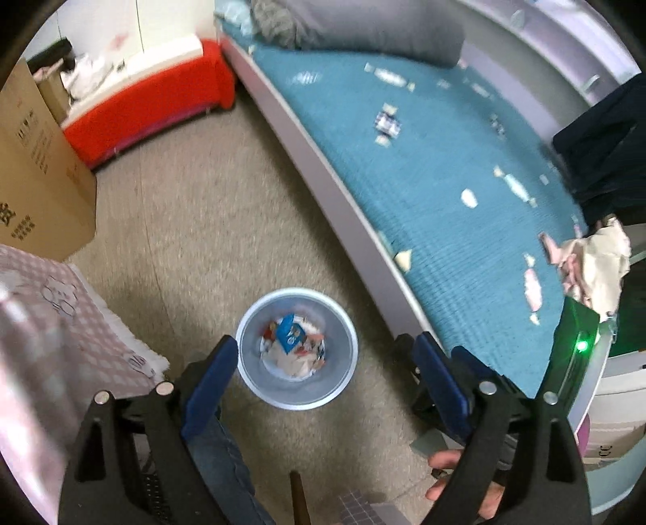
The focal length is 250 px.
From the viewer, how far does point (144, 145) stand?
83.4cm

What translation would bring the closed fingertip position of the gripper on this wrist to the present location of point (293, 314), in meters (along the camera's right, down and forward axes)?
(-0.083, 0.085, 0.521)

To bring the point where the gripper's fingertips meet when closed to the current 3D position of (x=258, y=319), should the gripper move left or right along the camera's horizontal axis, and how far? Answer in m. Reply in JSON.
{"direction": "left", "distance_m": 0.151}

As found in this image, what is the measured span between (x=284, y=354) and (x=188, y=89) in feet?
3.54

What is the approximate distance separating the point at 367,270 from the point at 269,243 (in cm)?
42.4

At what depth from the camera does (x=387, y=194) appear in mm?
411

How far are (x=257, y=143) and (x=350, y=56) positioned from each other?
525 millimetres

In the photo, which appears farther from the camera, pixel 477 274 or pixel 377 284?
pixel 377 284

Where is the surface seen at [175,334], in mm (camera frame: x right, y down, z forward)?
(-464, 201, 654)

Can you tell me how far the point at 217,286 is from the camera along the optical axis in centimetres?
72.6

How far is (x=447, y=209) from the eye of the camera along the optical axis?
427 millimetres

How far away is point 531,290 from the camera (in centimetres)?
41.3

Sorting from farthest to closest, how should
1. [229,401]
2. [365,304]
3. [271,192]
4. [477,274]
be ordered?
[271,192], [365,304], [229,401], [477,274]

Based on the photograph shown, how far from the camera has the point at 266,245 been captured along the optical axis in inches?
31.36

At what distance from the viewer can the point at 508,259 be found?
1.388 feet

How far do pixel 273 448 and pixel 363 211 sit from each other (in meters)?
0.71

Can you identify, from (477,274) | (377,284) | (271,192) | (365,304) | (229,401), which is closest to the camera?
(477,274)

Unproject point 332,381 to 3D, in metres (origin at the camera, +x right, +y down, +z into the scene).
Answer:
(0.016, 0.247, 0.514)

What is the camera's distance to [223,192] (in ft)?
2.72

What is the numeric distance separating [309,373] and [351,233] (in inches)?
16.27

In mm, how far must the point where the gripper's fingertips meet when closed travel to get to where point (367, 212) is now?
317

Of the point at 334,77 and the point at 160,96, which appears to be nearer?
the point at 334,77

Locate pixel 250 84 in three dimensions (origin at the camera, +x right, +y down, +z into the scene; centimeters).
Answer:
(-24.7, -61.5, 63.1)

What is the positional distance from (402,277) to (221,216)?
665mm

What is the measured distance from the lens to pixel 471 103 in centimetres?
64.9

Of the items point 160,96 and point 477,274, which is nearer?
point 477,274

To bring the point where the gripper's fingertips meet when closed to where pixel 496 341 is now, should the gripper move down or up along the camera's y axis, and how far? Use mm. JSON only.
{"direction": "down", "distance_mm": 94}
